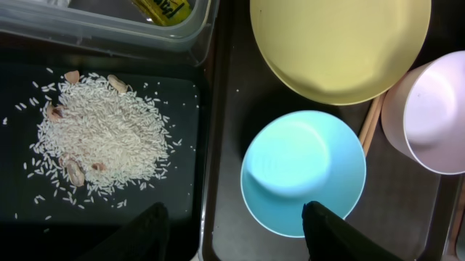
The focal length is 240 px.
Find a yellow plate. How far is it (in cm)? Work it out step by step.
Pixel: (339, 46)
Edge pixels: (261, 52), (418, 52)
Size in pixels = 418 - 261 = 157 px
Actual size ≈ 16.0 cm
Depth = focal length × actual size / size in pixels = 240 × 16.0 / 157 = 24.5 cm
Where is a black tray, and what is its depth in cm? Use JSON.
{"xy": [81, 227], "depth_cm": 24.1}
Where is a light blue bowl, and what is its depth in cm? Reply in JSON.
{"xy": [304, 166], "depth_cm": 26.0}
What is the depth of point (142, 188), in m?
0.24
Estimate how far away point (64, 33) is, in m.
0.21
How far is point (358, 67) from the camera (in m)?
0.25
